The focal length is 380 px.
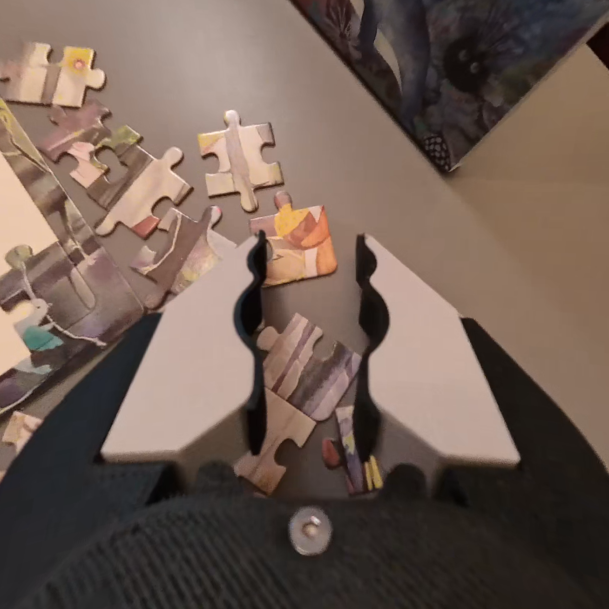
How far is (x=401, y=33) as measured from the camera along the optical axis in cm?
14.3

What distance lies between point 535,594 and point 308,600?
0.088 feet

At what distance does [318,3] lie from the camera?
164mm

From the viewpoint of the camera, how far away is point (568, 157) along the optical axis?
0.170 metres

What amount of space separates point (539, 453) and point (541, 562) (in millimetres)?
19

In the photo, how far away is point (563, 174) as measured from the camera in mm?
169

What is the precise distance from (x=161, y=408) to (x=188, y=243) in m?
0.101

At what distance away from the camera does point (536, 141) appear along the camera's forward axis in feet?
0.560

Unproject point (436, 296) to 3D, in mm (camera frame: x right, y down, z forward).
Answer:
(35, -3, 99)

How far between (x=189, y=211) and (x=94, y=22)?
0.110 metres

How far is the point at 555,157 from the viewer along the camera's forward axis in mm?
170

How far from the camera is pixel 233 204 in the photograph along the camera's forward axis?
0.537 ft

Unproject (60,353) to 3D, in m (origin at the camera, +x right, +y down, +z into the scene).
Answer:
(-0.096, 0.017, 0.153)

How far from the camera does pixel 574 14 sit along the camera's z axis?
10.0 centimetres

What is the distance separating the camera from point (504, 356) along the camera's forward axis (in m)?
0.082

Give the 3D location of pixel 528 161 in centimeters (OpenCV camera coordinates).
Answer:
(10.6, -6.9, 16.9)

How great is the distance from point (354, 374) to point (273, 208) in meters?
0.079

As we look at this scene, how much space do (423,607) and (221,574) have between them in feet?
0.079
